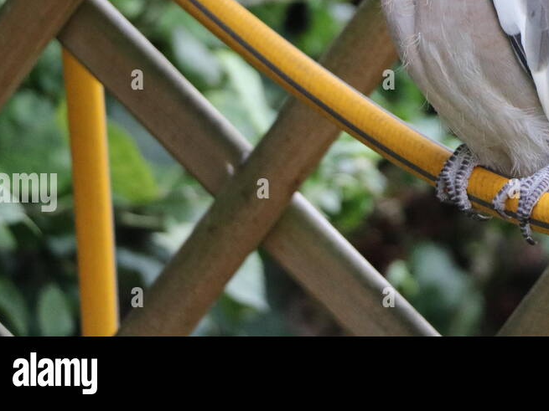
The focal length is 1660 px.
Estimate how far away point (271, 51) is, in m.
0.691
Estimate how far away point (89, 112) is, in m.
0.848
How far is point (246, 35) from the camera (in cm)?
69.7
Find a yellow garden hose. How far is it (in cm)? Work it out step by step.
Position in the image: (91, 200)
Edges: (65, 49), (102, 335)
Span in pixels = sqrt((102 - 65)^2 + (335 - 49)^2) = 288 px
Real span: about 14.5 cm
Distance = focal length * real span / span in pixels = 1660 * 14.5 / 288 = 83.6 cm
